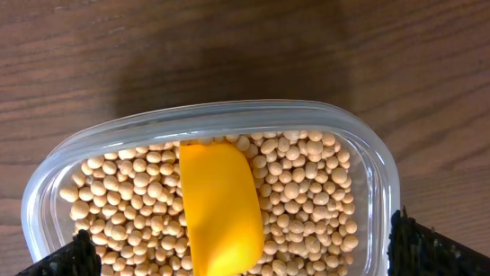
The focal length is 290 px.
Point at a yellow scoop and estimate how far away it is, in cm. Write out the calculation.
Location: (219, 192)
Endpoints: (187, 229), (261, 219)
Size in pixels = √((261 − 187)² + (229 − 219)²) = 75 px
Physical size ≈ 3.3 cm
Distance from the camera = focal length × physical size / size in pixels = 290 × 3.3 / 75 = 12.8 cm
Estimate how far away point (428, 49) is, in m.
0.176
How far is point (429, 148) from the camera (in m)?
0.196
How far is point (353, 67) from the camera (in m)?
0.178
